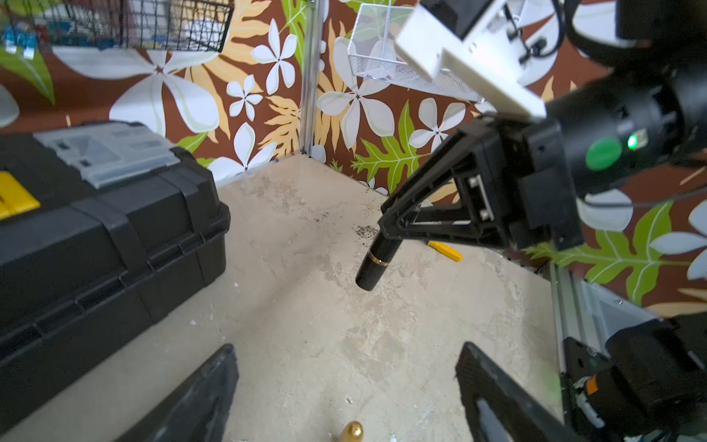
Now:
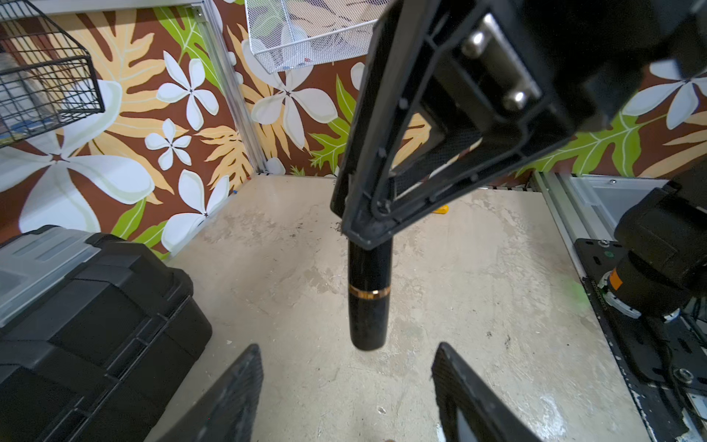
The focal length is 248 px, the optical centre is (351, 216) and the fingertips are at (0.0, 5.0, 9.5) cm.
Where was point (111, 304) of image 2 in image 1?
[174, 208]
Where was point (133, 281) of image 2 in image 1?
[195, 197]
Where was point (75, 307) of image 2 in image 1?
[151, 197]
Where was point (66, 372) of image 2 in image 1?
[126, 245]
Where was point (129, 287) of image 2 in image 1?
[191, 201]
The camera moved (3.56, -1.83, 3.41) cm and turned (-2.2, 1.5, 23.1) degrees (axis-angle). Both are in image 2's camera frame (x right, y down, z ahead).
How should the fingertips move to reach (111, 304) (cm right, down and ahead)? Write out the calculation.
In image 1: (174, 208)
Lens distortion: small
With the camera's turn undone = (174, 208) rotated by (2.2, -1.5, -23.1) degrees = (174, 271)
Shift in x = 174 - 111 = 63 px
Pixels from centre = 174 - 351 = -177 px
Depth = (focal length * move right - pixels from centre * move ahead) / shift = (248 * 3.56 - (-177) * 3.41) / 63 = (882.88 - (-603.57)) / 63 = 1486.45 / 63 = 23.6 cm
Right of the camera: about -22.9 cm
Down from the camera: about 7.9 cm
From the fingertips = (right, down, depth) - fingertips = (-22.9, 7.9, 23.6) - (0.0, 5.0, 9.5) = (-22.9, 2.9, 14.1) cm
Between the fingers? no
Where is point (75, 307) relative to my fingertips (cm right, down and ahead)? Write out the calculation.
In image 1: (151, 197)
Lens distortion: small
With the camera's turn undone = (151, 197) rotated by (2.2, -1.5, -23.1) degrees = (148, 270)
Shift in x = 148 - 75 = 73 px
Pixels from centre = 148 - 351 = -203 px
Depth = (focal length * move right - pixels from centre * move ahead) / shift = (248 * 3.56 - (-203) * 3.41) / 73 = (882.88 - (-692.23)) / 73 = 1575.11 / 73 = 21.6 cm
Right of the camera: about -24.1 cm
Down from the camera: about 7.4 cm
From the fingertips = (right, down, depth) - fingertips = (-24.1, 7.4, 21.6) - (0.0, 5.0, 9.5) = (-24.1, 2.4, 12.1) cm
Between the fingers? no
